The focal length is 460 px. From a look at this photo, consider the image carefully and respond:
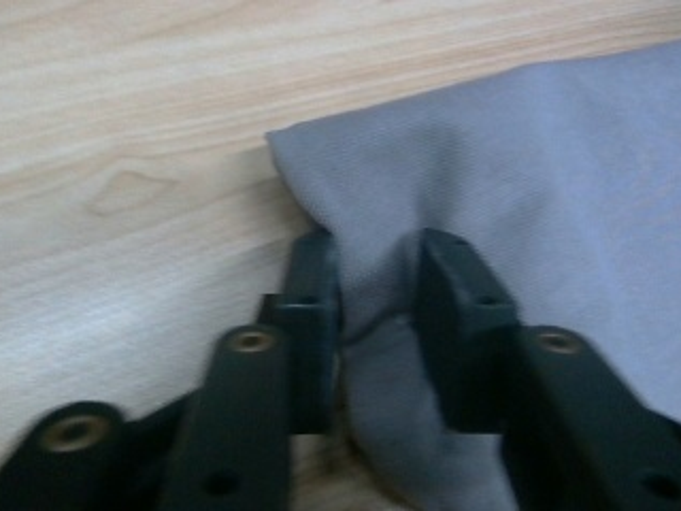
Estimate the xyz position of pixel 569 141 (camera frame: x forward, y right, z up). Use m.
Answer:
(0.122, 0.060, 0.030)

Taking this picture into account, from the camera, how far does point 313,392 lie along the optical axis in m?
0.075

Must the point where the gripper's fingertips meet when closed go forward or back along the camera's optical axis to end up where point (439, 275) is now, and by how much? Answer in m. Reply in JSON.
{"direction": "back", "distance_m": 0.027}

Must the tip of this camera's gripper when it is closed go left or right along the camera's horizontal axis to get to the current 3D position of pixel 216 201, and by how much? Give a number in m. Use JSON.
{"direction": "left", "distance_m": 0.040}

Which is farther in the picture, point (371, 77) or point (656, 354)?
point (371, 77)

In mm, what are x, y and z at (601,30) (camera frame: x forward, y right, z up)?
(169, 95, 82)

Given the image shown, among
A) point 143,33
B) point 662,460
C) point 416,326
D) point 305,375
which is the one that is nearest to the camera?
point 662,460

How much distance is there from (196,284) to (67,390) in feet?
0.113

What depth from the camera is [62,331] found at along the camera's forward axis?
0.100 m

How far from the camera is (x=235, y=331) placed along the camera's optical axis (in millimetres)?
73

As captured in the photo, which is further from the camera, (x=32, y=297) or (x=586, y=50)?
(x=586, y=50)

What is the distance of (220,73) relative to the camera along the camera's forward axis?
13.4cm

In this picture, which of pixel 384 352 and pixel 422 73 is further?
pixel 422 73

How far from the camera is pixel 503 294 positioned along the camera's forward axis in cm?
7.7

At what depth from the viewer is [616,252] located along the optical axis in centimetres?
11.3

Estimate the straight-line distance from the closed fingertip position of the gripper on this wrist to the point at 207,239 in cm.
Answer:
4.2

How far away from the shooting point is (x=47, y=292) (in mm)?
103

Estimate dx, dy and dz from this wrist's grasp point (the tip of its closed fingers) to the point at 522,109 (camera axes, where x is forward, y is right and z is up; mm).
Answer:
(6, 39, 45)

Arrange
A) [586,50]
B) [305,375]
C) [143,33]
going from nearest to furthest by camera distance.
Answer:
[305,375], [143,33], [586,50]

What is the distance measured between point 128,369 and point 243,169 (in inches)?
2.24

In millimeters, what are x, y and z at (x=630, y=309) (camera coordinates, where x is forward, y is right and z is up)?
(105, 66, -12)

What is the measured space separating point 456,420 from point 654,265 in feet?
0.240

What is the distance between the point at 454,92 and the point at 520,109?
0.70 inches

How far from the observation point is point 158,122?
12.4cm

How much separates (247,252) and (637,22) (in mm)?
171

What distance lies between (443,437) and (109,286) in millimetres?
80

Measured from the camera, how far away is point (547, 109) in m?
0.123
